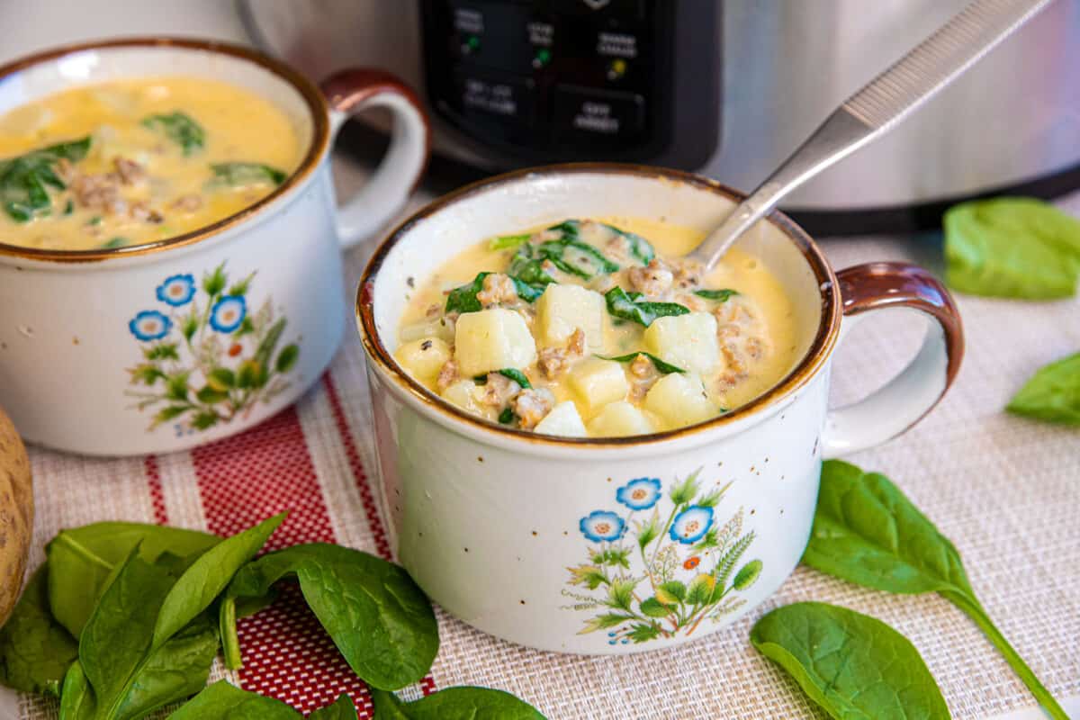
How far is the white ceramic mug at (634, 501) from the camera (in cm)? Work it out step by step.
Edge pixels: (360, 342), (966, 342)
True span ≈ 14.1 cm
Apparent span = 966 − 360 = 606 px
Focal length ≈ 2460 px
Depth = focal length × true span ÷ apparent span = 2460 × 14.1 ÷ 606 = 57.2 cm
